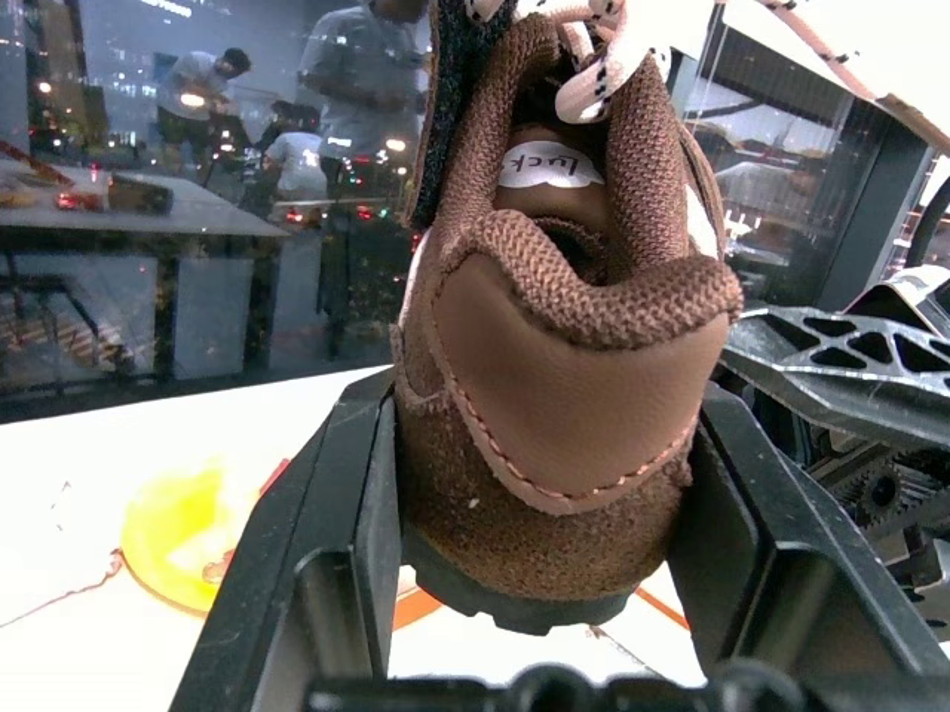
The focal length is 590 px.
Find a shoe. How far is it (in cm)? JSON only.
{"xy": [558, 334], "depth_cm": 5.9}
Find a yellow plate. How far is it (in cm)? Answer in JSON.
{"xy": [183, 519], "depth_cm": 42.4}
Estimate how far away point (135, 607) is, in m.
0.366
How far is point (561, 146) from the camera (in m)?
0.085
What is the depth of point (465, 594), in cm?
8.8
